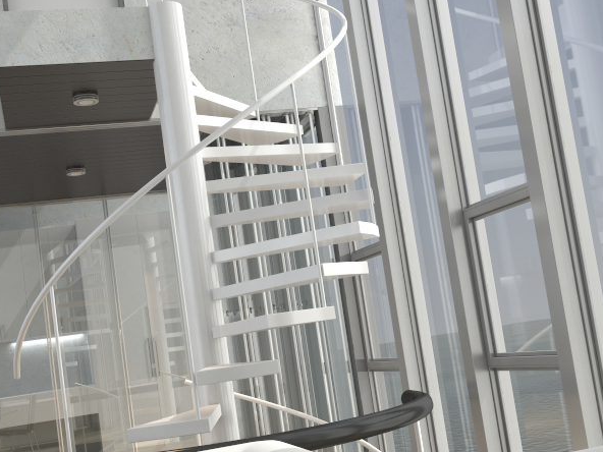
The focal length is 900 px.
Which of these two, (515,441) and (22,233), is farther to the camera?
(22,233)

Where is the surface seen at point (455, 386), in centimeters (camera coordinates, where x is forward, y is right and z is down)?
(507, 87, 90)

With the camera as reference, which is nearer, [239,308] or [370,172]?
[370,172]

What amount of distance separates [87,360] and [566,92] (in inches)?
234

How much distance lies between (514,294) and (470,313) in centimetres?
34

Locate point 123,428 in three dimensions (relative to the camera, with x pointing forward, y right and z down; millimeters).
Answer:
(8503, -1679, 1910)

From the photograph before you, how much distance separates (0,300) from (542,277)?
5804 millimetres

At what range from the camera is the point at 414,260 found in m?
5.45

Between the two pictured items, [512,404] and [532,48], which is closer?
[532,48]

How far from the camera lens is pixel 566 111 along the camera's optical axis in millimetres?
3769

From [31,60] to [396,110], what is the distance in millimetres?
2122

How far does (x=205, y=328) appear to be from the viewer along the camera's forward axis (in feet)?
15.6

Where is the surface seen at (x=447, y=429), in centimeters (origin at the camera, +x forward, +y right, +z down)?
(523, 85, 118)

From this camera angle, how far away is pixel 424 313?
5.38 metres

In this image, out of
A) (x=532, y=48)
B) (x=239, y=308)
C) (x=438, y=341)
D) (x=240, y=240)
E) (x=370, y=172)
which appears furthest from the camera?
(x=240, y=240)

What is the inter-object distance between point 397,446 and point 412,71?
8.21 ft

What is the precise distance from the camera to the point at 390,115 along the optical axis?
556cm

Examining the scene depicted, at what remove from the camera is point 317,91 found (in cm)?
656

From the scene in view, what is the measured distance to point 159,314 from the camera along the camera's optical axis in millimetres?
8734

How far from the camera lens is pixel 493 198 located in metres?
4.43

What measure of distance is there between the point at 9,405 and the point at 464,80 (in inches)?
220

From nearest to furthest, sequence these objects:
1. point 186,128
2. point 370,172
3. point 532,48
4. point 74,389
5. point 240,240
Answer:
point 532,48 → point 186,128 → point 370,172 → point 240,240 → point 74,389

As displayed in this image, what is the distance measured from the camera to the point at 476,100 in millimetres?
4503
